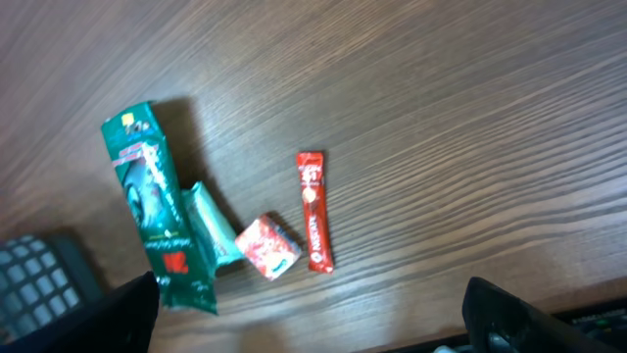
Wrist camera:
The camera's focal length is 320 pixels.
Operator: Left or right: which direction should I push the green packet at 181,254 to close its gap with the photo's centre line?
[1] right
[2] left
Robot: [1] right
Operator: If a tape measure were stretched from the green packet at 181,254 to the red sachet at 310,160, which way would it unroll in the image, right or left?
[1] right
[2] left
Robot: [1] right
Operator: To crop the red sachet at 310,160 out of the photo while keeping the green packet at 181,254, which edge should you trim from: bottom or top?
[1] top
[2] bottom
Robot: [1] top
